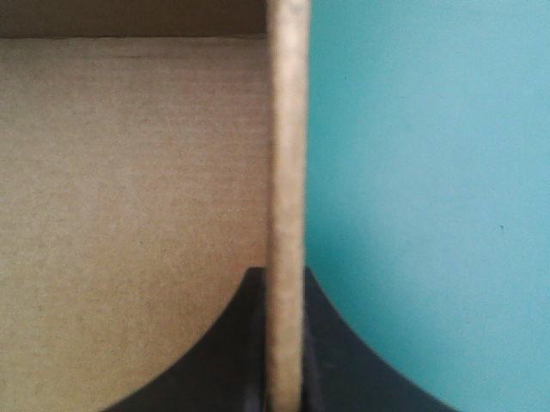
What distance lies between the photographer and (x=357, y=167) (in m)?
0.317

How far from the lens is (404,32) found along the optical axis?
0.338 m

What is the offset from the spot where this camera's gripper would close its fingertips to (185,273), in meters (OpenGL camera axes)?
(-0.035, -0.001, -0.037)

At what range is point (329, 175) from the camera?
321 mm

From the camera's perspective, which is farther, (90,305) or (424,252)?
(424,252)

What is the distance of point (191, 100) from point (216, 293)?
7.2 cm

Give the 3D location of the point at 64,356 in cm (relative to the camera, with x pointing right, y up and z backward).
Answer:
(-7.9, -6.4, -16.1)

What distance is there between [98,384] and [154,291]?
0.042 m

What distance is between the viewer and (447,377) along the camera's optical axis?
0.868 feet

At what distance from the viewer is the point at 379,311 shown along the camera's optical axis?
0.285 meters

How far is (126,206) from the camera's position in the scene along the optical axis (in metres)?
0.157

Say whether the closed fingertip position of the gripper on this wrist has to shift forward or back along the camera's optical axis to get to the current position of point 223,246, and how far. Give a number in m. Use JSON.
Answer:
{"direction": "forward", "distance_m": 0.037}

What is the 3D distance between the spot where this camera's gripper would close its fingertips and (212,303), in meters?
0.048

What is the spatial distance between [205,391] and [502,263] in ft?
0.863

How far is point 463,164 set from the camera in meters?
0.298

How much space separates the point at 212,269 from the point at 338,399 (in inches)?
4.08

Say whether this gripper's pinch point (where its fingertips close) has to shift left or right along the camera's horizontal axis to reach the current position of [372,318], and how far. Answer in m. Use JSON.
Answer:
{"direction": "right", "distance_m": 0.064}

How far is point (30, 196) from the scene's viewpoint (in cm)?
15.6

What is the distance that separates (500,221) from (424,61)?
13.2cm

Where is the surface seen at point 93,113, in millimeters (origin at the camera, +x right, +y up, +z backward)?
(-65, 26, -153)

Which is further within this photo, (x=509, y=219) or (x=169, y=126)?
(x=509, y=219)

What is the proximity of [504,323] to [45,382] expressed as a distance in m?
0.251

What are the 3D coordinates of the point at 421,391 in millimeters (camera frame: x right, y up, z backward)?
(22, -31, -65)

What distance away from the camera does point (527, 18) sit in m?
0.315

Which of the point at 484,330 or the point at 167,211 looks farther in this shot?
the point at 484,330
